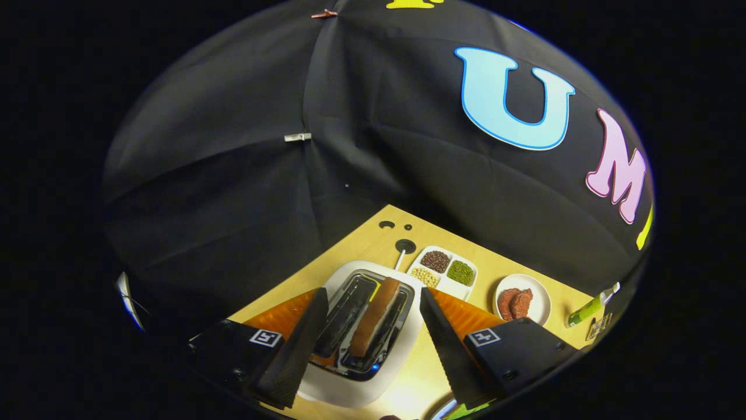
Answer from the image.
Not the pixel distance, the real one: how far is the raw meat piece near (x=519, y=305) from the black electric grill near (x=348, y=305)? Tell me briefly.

I'd say 38.9 cm.

